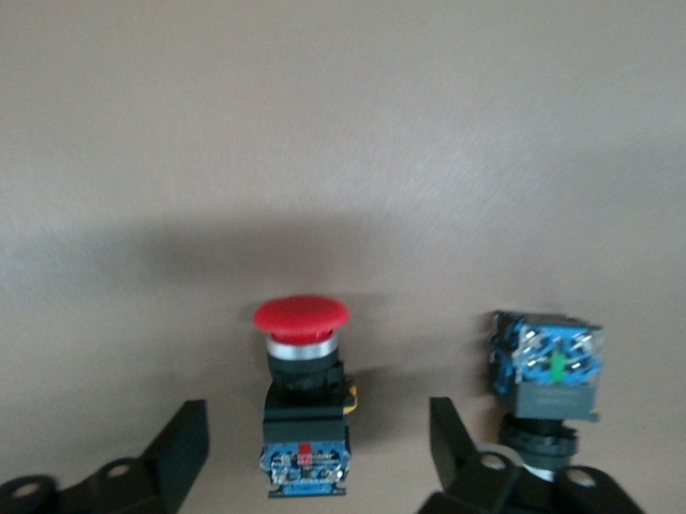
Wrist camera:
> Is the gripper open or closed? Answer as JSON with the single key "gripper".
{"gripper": "open"}
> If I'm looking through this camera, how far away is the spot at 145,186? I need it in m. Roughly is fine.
0.18 m
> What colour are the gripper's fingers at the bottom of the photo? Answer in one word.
Black
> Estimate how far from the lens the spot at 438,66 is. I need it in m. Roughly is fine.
0.18 m
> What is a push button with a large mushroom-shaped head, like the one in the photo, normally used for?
It is normally used as an emergency stop to shut a machine down quickly.
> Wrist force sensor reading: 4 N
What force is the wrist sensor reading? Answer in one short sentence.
The wrist force sensor is reading 4 N.
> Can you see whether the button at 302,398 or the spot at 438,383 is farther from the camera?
the spot at 438,383
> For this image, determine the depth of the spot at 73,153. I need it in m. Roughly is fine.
0.18 m
